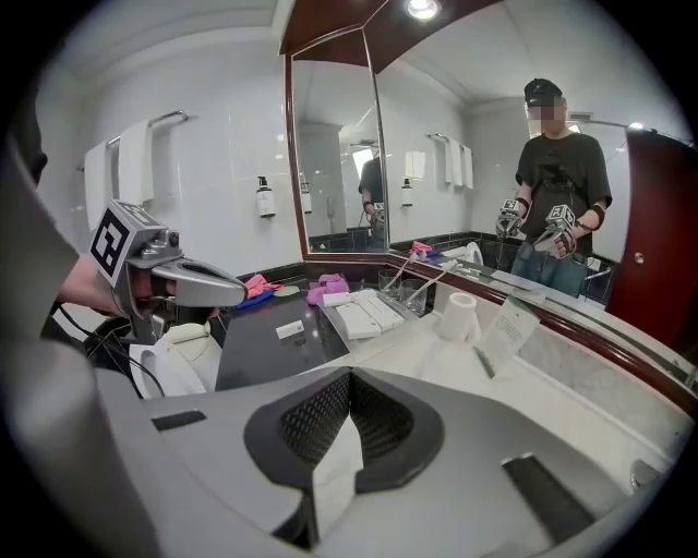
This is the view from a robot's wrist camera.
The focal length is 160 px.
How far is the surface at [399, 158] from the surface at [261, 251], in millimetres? About 938 millimetres, straight-line.
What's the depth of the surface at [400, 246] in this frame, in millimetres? About 1047 millimetres from the camera.
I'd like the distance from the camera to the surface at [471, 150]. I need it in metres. Depth: 1.095 metres.
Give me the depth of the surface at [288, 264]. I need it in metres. About 0.737 metres.
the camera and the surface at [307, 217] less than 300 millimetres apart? No
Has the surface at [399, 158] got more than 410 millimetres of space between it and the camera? Yes
